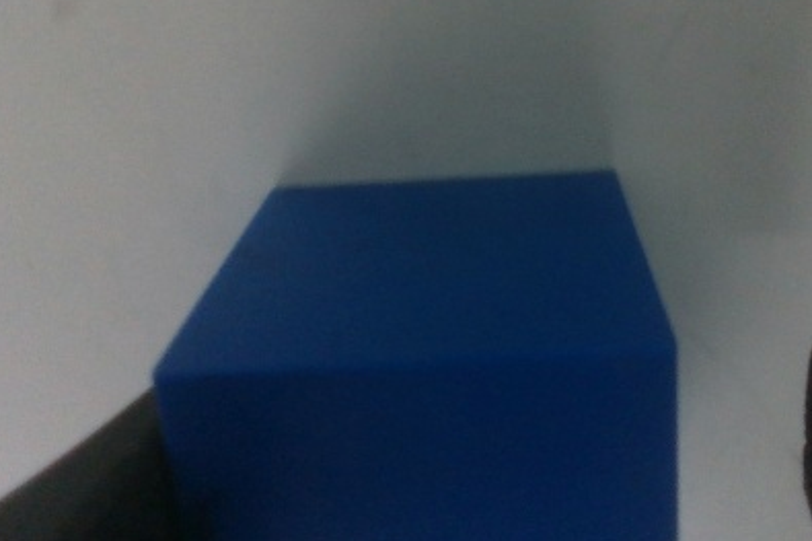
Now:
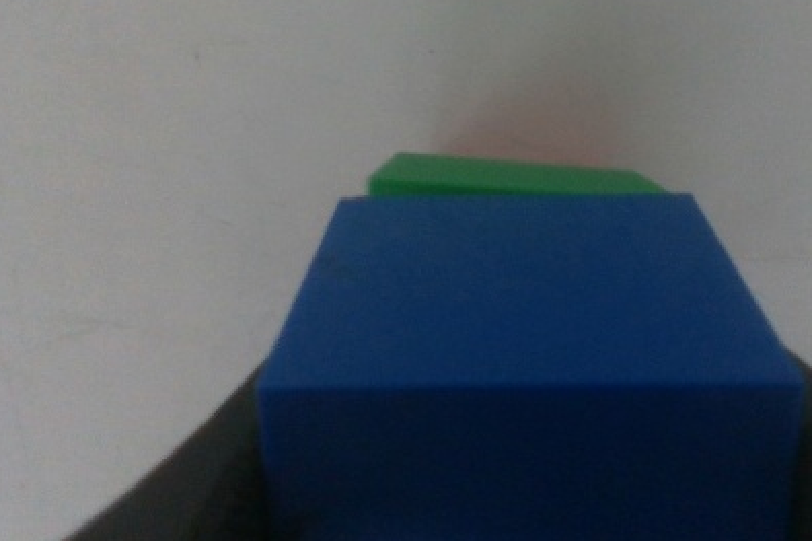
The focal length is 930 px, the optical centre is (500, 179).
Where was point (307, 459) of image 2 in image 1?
on the gripper
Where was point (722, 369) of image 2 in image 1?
on the gripper
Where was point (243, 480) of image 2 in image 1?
on the gripper
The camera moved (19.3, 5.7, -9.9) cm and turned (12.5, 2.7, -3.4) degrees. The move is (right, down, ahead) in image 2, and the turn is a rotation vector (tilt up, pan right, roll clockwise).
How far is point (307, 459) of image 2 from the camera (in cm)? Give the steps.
Match in image 1: it moves with the camera, so can't triangulate
Estimated depth ≈ 9.9 cm
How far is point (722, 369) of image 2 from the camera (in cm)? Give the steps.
Match in image 1: it moves with the camera, so can't triangulate
Estimated depth ≈ 10.4 cm
